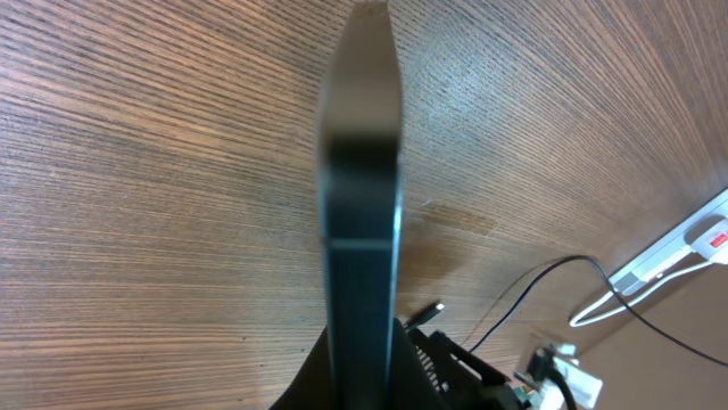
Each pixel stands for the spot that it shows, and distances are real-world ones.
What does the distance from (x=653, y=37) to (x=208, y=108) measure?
0.250 metres

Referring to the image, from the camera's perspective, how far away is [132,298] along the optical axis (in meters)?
0.196

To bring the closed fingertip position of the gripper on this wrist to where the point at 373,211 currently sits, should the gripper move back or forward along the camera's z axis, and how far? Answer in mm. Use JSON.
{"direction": "back", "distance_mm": 51}

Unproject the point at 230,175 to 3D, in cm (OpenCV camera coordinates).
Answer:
(-6.2, -1.4, 16.9)

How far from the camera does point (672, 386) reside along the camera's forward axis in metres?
0.750

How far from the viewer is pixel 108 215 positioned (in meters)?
0.159

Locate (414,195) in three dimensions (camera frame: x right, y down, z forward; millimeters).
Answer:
(31, -7, 228)

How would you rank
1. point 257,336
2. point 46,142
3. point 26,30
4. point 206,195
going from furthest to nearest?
1. point 257,336
2. point 206,195
3. point 46,142
4. point 26,30

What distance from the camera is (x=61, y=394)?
22.7 cm

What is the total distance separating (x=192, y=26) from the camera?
0.407 ft

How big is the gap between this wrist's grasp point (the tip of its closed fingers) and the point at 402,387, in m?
0.036

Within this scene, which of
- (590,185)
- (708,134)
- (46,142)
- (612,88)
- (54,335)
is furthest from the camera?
(708,134)

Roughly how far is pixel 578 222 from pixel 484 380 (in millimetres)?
171

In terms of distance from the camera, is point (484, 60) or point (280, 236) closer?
point (484, 60)

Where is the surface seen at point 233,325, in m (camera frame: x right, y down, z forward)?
(-0.088, 0.080, 0.247)

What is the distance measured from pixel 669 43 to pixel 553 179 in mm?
106

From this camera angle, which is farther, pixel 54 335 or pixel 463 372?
pixel 463 372

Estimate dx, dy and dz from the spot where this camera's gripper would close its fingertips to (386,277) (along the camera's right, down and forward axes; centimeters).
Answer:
(0.4, -2.4, -4.5)

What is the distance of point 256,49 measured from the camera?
137 millimetres

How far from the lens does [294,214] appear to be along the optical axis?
0.200 m

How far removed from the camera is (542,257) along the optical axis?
37.1cm

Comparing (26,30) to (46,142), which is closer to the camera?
(26,30)

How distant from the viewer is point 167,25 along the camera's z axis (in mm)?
121

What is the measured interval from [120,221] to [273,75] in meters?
0.095

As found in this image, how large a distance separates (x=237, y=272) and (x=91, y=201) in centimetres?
8.4

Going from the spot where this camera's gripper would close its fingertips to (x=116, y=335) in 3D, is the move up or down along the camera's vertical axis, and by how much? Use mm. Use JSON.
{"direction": "down", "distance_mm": 41}
